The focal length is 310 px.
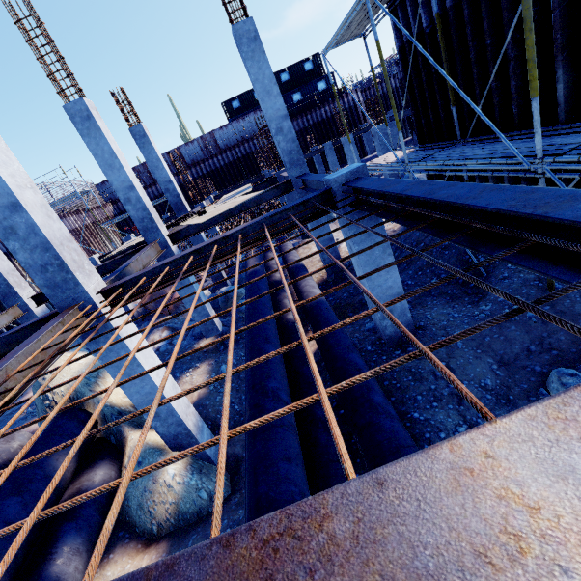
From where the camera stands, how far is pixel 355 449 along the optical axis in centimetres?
485

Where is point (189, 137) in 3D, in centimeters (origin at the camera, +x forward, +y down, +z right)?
(4228, -2129, -1401)

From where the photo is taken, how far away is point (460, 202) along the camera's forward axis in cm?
225

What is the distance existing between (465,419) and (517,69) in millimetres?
6674

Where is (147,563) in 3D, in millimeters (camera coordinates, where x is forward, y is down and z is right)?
(5380, 4686, -2469)

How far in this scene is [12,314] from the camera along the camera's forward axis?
31.4 ft

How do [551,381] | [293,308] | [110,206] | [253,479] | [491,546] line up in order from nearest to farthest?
[491,546] → [293,308] → [253,479] → [551,381] → [110,206]

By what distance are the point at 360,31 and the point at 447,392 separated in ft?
37.1

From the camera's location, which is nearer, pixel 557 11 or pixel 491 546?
pixel 491 546

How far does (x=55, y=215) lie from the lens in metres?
5.08

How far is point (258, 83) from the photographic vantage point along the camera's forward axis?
8.54 m

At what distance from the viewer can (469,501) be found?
69 centimetres

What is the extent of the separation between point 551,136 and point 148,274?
298 inches

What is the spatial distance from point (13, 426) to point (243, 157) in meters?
28.5

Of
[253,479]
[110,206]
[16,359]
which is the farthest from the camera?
[110,206]

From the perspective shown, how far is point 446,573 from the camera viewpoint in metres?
0.61

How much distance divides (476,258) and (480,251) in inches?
235

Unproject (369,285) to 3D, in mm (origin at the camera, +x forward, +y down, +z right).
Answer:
(5717, -106, 1450)

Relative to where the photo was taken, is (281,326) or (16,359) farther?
(281,326)

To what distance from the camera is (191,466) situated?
21.0 feet

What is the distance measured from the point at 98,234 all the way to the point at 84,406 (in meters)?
24.5

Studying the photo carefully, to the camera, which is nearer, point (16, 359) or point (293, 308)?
point (293, 308)

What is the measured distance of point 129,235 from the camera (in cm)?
1901
